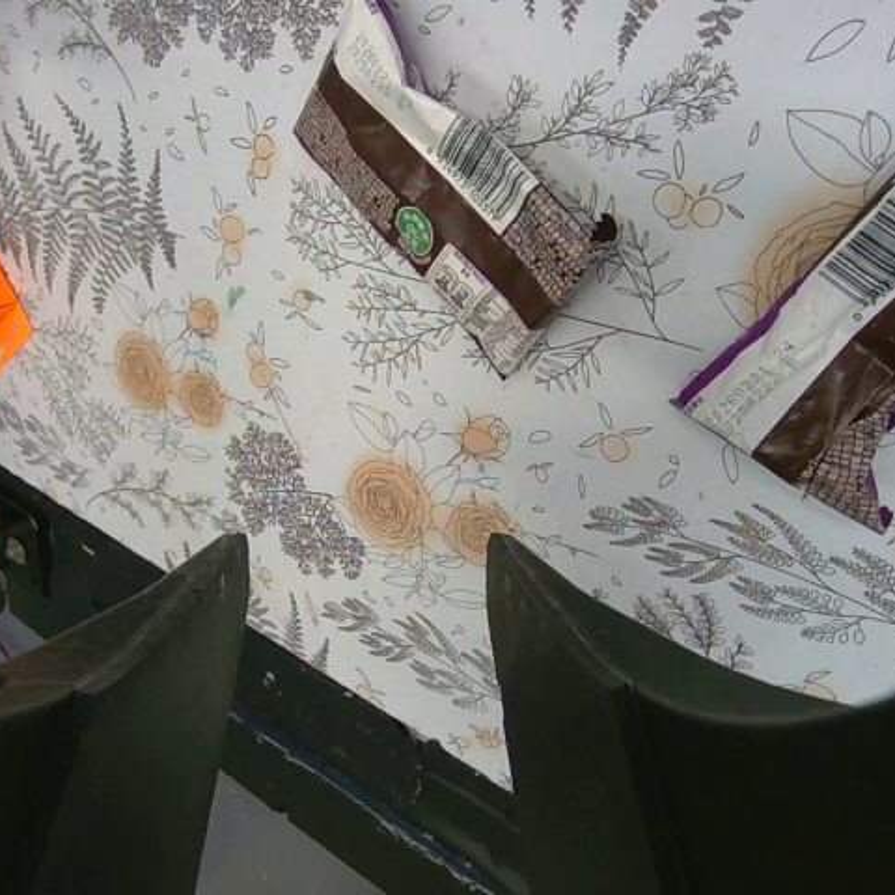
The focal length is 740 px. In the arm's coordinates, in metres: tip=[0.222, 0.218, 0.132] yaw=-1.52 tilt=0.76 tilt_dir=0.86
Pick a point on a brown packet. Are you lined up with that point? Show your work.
Brown packet: at (448, 187)
Going straight down, the gripper lands at: (574, 403)
Offset right in the picture ~ -0.038 m
Offset up in the picture ~ 0.067 m
Picture right, in the arm's axes = (cos(yaw), sin(yaw)) = (cos(-1.52), sin(-1.52)) = (0.051, -0.999)
Picture up, in the arm's axes = (-sin(yaw), cos(yaw)) = (0.999, 0.051)
Move = offset right * picture right + offset up * picture up = -0.038 * (0.051, -0.999) + 0.067 * (0.999, 0.051) = (0.065, 0.041) m
Target = tip + move = (0.222, 0.218) + (0.065, 0.041) = (0.287, 0.259) m
Distance to move = sqrt(0.065**2 + 0.041**2) = 0.077 m
Lined up (within 0.02 m)? 0.077 >= 0.02, so no
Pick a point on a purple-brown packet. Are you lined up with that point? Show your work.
Purple-brown packet: at (866, 327)
Going straight down, the gripper lands at: (574, 403)
Offset right in the picture ~ 0.075 m
Offset up in the picture ~ 0.038 m
Picture right, in the arm's axes = (cos(yaw), sin(yaw)) = (cos(-1.52), sin(-1.52)) = (0.051, -0.999)
Picture up, in the arm's axes = (-sin(yaw), cos(yaw)) = (0.999, 0.051)
Move = offset right * picture right + offset up * picture up = 0.075 * (0.051, -0.999) + 0.038 * (0.999, 0.051) = (0.042, -0.073) m
Target = tip + move = (0.222, 0.218) + (0.042, -0.073) = (0.264, 0.145) m
Distance to move = sqrt(0.042**2 + (-0.073)**2) = 0.084 m
Lined up (within 0.02 m)? 0.084 >= 0.02, so no
